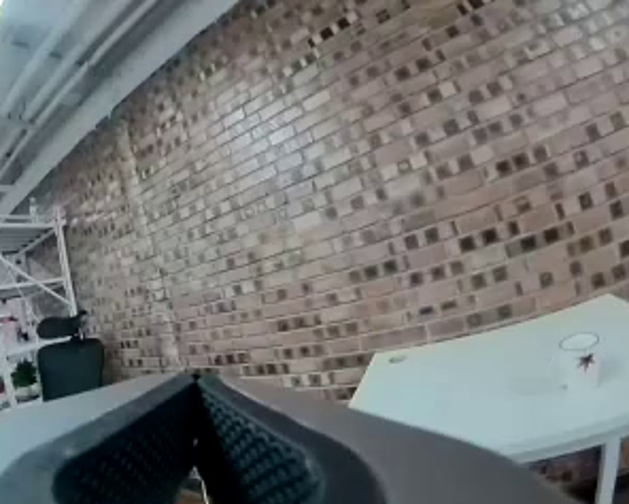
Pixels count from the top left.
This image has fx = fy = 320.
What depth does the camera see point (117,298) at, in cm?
167.6cm.

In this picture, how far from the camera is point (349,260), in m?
I'd estimate 1.212m.

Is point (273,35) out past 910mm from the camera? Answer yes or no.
Yes

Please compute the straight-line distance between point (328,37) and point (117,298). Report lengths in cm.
roughly 177.3cm

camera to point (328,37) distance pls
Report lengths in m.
Roughly 1.147m from the viewpoint.

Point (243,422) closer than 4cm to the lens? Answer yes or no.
No

